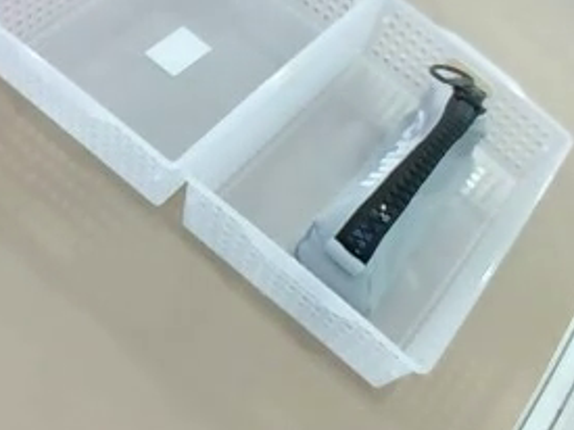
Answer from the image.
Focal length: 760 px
Estimate how far from the lens the surface at <209, 180> is. Report lengths in centimeters. Digits only.

56.3

How far does the camera sit from the surface at <518, 26>? Report lengths in centimeters. Digits only.

82.4

Is the surface at <537, 9> more distant from the camera than 45 cm?

Yep

Depth reading at the surface at <109, 117>? Report lengths in centimeters. Digits only.

51.6

